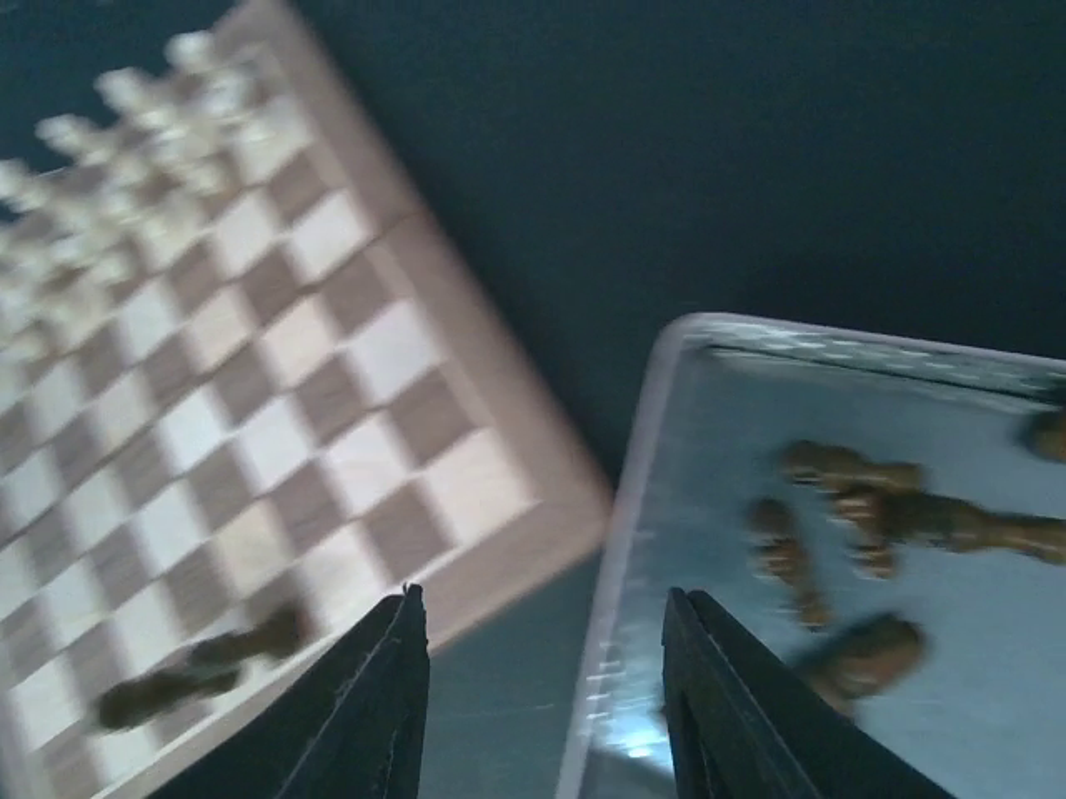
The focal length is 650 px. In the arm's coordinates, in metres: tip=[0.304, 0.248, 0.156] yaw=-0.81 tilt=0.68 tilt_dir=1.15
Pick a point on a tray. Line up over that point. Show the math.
Tray: at (738, 387)
Where the gripper would land: (661, 561)
Offset right in the picture ≈ 0.029 m
Offset up in the picture ≈ 0.059 m
Picture right, in the arm's axes = (cos(yaw), sin(yaw)) = (cos(-0.81), sin(-0.81)) = (0.689, -0.724)
Picture up, in the arm's axes = (-sin(yaw), cos(yaw)) = (0.724, 0.689)
Move = offset right × picture right + offset up × picture up = 0.029 × (0.689, -0.724) + 0.059 × (0.724, 0.689) = (0.063, 0.020) m
Goal = tip + move = (0.304, 0.248) + (0.063, 0.020) = (0.367, 0.268) m
Distance to move = √(0.063² + 0.020²) = 0.066 m
Lined up to begin with (within 0.02 m)? 0.066 ≥ 0.02, so no
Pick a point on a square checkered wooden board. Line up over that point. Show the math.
Square checkered wooden board: at (302, 415)
Where the gripper would land: (661, 561)
Offset right in the picture ≈ -0.134 m
Offset up in the picture ≈ 0.054 m
Picture right, in the arm's axes = (cos(yaw), sin(yaw)) = (cos(-0.81), sin(-0.81)) = (0.689, -0.724)
Picture up, in the arm's axes = (-sin(yaw), cos(yaw)) = (0.724, 0.689)
Move = offset right × picture right + offset up × picture up = -0.134 × (0.689, -0.724) + 0.054 × (0.724, 0.689) = (-0.053, 0.134) m
Goal = tip + move = (0.304, 0.248) + (-0.053, 0.134) = (0.251, 0.382) m
Distance to move = √((-0.053)² + 0.134²) = 0.144 m
Lined up to begin with (within 0.02 m)? 0.144 ≥ 0.02, so no
